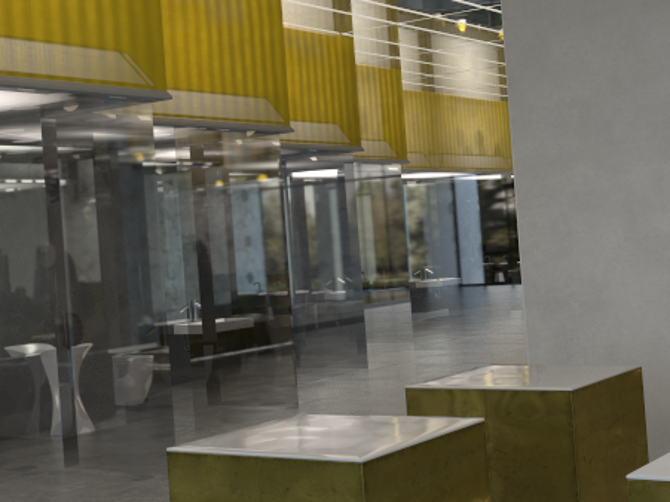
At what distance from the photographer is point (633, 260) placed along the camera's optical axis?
12166mm

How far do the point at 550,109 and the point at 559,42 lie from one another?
0.63 m

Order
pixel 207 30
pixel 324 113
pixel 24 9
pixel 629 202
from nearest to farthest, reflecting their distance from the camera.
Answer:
pixel 24 9
pixel 629 202
pixel 207 30
pixel 324 113

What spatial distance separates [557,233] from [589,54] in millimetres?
1697

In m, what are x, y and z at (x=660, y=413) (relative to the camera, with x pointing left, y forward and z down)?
(-2.87, 12.11, 1.47)

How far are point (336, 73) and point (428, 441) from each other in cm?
1554

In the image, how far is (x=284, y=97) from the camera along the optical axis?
17825 mm

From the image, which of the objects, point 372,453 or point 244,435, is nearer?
point 372,453

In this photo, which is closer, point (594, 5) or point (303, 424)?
point (303, 424)

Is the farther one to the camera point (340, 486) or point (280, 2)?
point (280, 2)

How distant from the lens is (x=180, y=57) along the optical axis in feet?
51.7

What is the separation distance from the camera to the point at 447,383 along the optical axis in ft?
32.5

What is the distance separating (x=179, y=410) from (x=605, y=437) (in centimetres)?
944

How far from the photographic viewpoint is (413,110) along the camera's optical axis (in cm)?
3185

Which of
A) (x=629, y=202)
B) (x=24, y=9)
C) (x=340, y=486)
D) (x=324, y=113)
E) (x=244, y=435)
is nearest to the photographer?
(x=340, y=486)

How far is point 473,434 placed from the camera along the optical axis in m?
7.84

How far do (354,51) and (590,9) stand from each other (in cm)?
1092

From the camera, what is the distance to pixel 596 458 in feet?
31.5

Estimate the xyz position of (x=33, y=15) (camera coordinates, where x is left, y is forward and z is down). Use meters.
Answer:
(2.73, 11.23, -2.14)

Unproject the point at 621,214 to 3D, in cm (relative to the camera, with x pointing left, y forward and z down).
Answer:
(-256, 1220, -34)

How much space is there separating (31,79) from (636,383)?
5.69m

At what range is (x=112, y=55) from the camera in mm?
12171

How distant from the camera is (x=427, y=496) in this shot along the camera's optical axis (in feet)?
23.9
